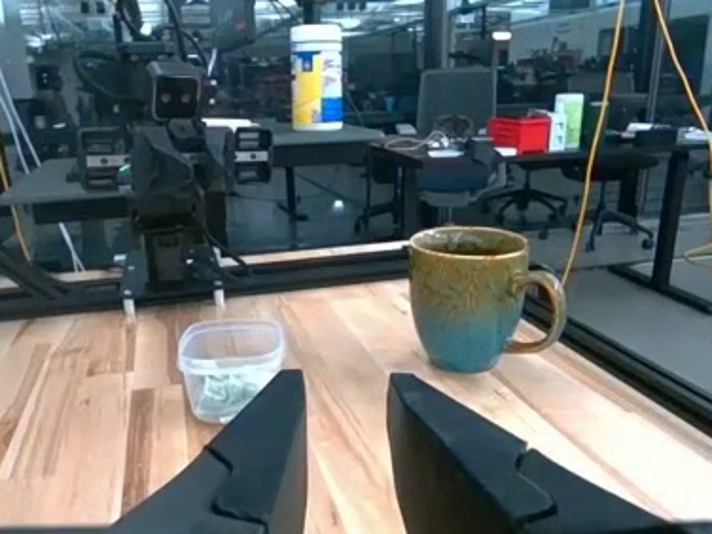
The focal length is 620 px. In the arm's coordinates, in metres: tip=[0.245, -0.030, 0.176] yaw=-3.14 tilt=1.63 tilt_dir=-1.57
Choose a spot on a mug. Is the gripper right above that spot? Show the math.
Mug: at (468, 260)
Where the gripper would land: below the picture
Gap right in the picture ≈ 0.123 m
Gap up in the picture ≈ 0.375 m
Picture right, in the arm's axes = (cos(yaw), sin(yaw)) = (cos(-3.14), sin(-3.14)) = (-1.000, -0.002)
Picture up, in the arm's axes = (-sin(yaw), cos(yaw)) = (0.002, -1.000)
Move = gap right · picture right + gap up · picture up = 0.123 · (-1.000, -0.002) + 0.375 · (0.002, -1.000) = (-0.122, -0.375) m
Goal = tip + move = (0.245, -0.030) + (-0.122, -0.375) = (0.123, -0.405) m
Distance to move = √((-0.122)² + (-0.375)²) = 0.394 m
Lined up (within 0.02 m)? 0.394 ≥ 0.02, so no
